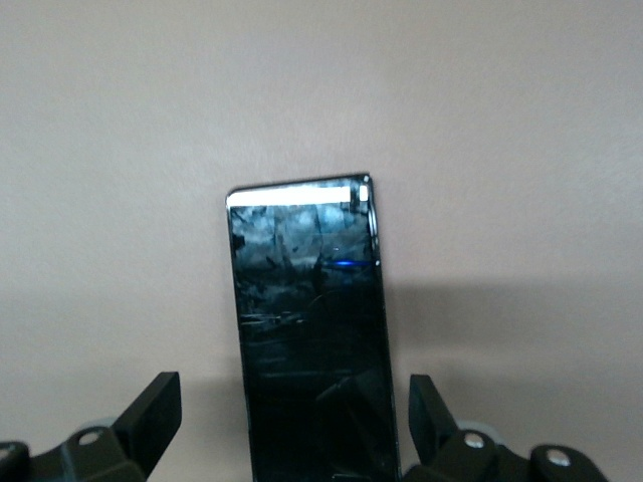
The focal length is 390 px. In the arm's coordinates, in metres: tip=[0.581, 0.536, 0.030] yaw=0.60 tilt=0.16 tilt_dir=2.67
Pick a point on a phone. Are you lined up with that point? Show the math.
Phone: at (304, 245)
Spot straight below the gripper: (306, 363)
Error right in the picture ≈ 0.000 m
Error up in the picture ≈ 0.059 m
Picture right, in the arm's axes = (cos(yaw), sin(yaw)) = (cos(0.60), sin(0.60)) = (0.825, 0.565)
Picture up, in the arm's axes = (-sin(yaw), cos(yaw)) = (-0.565, 0.825)
Move = error right × picture right + error up × picture up = 0.000 × (0.825, 0.565) + 0.059 × (-0.565, 0.825) = (-0.033, 0.049) m
Target = tip + move = (0.581, 0.536) + (-0.033, 0.049) = (0.548, 0.585) m
Length of the move = √((-0.033)² + 0.049²) = 0.059 m
Lined up (within 0.02 m)? 0.059 ≥ 0.02, so no
